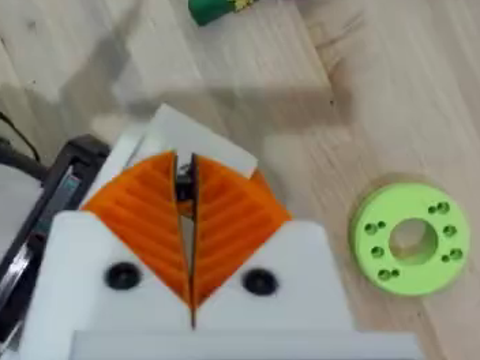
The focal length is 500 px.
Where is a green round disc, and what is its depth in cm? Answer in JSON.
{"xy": [415, 272], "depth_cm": 38.7}
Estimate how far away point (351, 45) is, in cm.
39.6
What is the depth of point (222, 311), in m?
0.112
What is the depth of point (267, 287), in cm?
11.9
